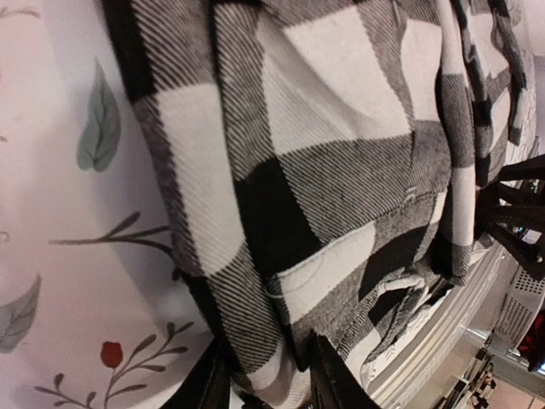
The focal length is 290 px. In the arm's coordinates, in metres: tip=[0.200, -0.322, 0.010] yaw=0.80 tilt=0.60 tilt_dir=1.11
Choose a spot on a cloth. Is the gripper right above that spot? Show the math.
Cloth: at (301, 149)
Spot straight below the gripper: (270, 347)
Offset right in the picture: about 0.006 m
Offset up in the picture: about 0.069 m
Picture right, in the arm's axes = (cos(yaw), sin(yaw)) = (cos(0.80), sin(0.80)) = (0.697, 0.717)
Picture up, in the arm's axes = (-sin(yaw), cos(yaw)) = (-0.717, 0.697)
Move = offset right * picture right + offset up * picture up = 0.006 * (0.697, 0.717) + 0.069 * (-0.717, 0.697) = (-0.045, 0.052) m
Goal = tip + move = (0.200, -0.322) + (-0.045, 0.052) = (0.155, -0.270) m
Length of the move = sqrt((-0.045)^2 + 0.052^2) = 0.069 m
Lined up (within 0.02 m)? 0.069 >= 0.02, so no
